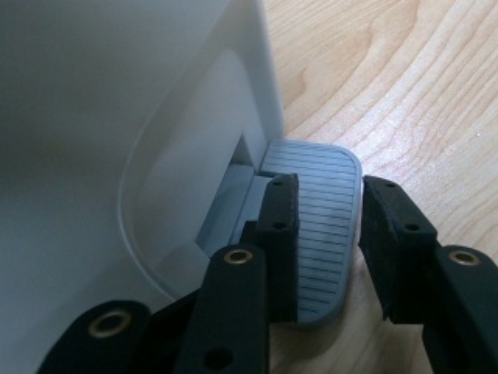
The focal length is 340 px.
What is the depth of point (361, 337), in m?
0.103
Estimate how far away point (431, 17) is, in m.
0.189
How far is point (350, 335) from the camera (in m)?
0.103
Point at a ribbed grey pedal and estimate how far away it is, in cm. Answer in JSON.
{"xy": [326, 167], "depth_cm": 11.6}
